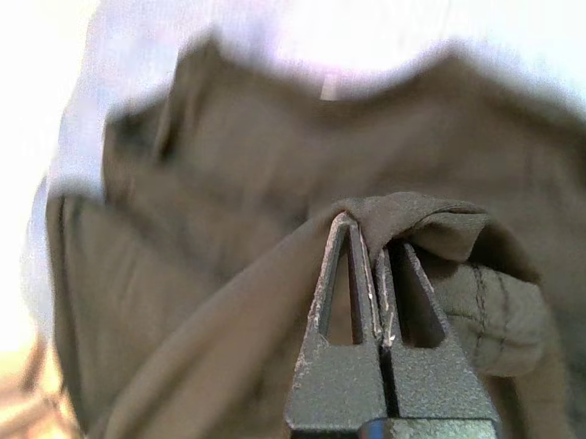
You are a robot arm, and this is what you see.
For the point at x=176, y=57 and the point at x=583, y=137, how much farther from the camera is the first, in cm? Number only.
18.0
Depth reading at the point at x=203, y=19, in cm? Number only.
33.2
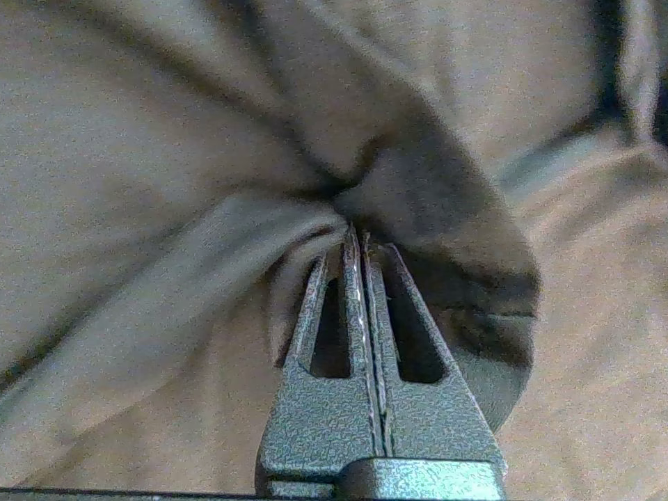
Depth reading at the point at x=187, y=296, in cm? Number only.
12.7
